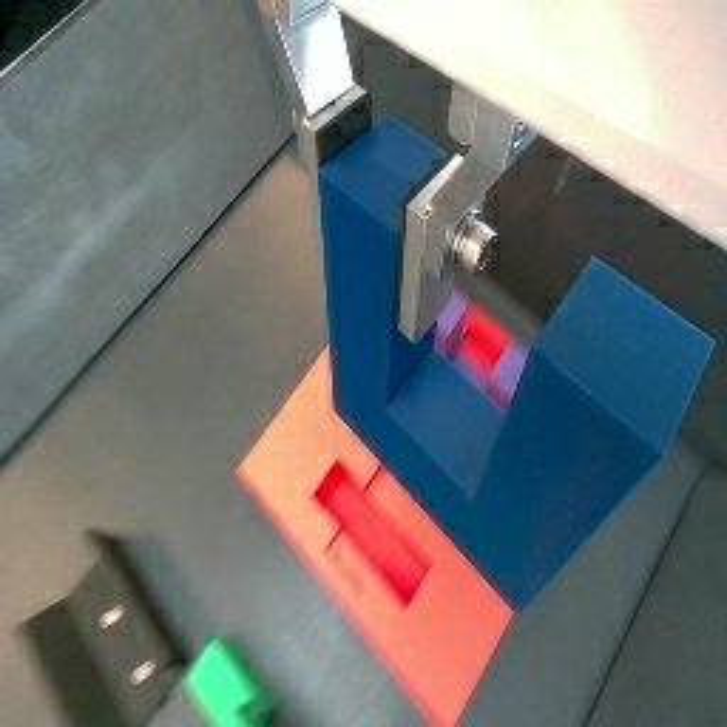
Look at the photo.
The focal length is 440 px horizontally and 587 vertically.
Depth-wise, which is further back, the spot at column 387, row 586 or the spot at column 458, row 509?
A: the spot at column 387, row 586
B: the spot at column 458, row 509
A
Which sits in front relative to the camera, the spot at column 222, row 61 or the spot at column 115, row 651?
A: the spot at column 115, row 651
B: the spot at column 222, row 61
A
Taking depth into account, what's the distance between the spot at column 549, row 464 and the spot at column 458, row 509?
A: 8 centimeters
B: 5 centimeters
B
Quick one: depth of the spot at column 577, row 163?
A: 20 centimeters
B: 37 centimeters
B
From the spot at column 115, row 651, how far is the spot at column 222, row 61?
A: 23 centimeters
B: 50 centimeters
B
